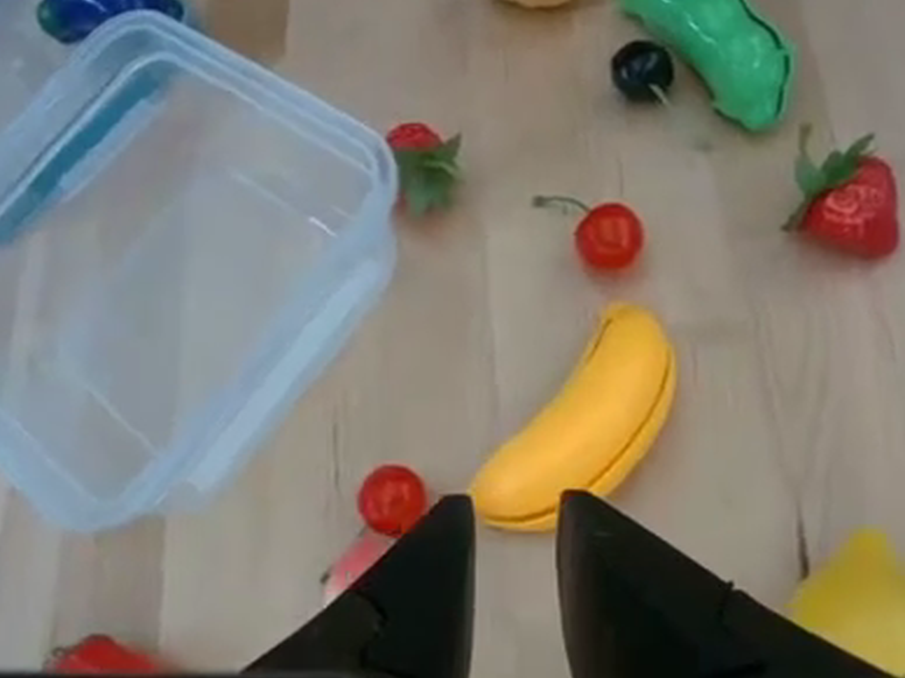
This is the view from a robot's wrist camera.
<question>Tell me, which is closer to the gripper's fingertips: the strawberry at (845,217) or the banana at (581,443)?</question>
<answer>The banana</answer>
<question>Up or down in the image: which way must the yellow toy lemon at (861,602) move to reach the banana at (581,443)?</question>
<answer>Up</answer>
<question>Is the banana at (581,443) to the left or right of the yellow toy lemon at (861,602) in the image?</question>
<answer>Left</answer>
